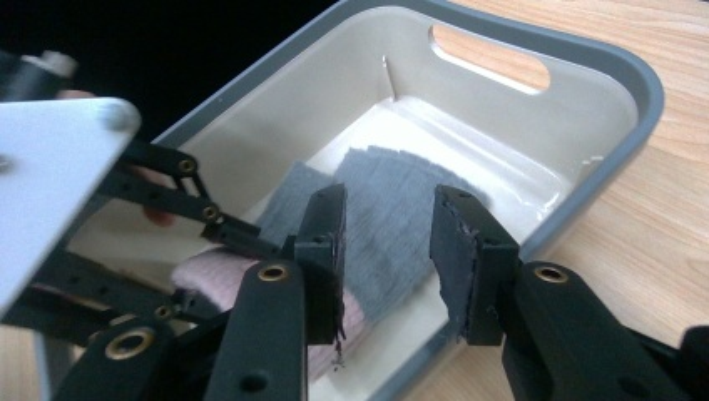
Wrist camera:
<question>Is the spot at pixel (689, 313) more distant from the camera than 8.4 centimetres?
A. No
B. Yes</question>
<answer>B. Yes</answer>
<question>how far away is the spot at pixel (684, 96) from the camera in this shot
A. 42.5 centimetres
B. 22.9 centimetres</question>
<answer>B. 22.9 centimetres</answer>
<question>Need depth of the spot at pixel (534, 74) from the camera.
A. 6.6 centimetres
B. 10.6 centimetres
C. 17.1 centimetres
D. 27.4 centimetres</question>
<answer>D. 27.4 centimetres</answer>
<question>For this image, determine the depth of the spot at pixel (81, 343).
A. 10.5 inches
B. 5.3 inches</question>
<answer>B. 5.3 inches</answer>
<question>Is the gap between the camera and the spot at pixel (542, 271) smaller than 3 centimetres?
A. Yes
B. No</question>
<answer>B. No</answer>
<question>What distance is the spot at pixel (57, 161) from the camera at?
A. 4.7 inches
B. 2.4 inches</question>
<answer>A. 4.7 inches</answer>
